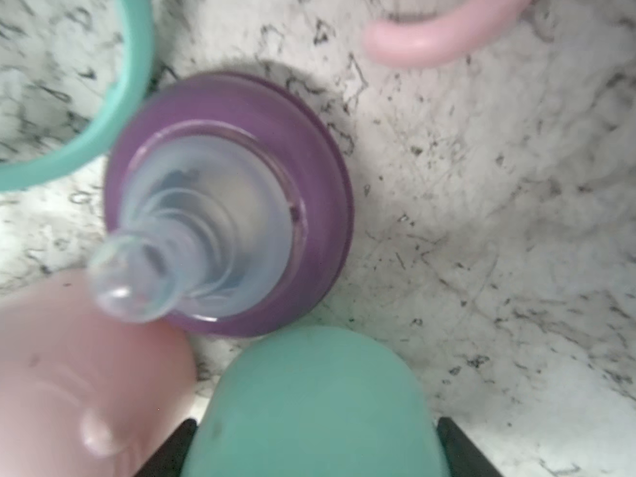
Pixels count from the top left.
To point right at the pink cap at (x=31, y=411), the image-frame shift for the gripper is up.
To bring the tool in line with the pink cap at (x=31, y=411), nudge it left.
